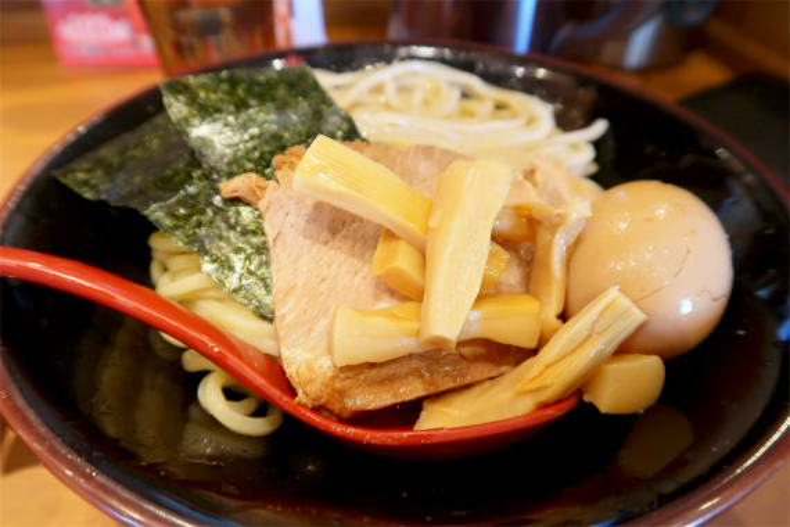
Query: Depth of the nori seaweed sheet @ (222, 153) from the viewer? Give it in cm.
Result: Looks like 23.6 cm.
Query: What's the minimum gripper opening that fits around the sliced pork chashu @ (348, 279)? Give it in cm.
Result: I'd estimate 8.1 cm.
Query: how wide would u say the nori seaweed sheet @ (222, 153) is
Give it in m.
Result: Maybe 0.069 m.
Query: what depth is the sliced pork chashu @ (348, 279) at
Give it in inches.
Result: Depth: 8.2 in.
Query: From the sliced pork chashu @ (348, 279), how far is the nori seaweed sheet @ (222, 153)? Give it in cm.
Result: Best guess: 6.4 cm.
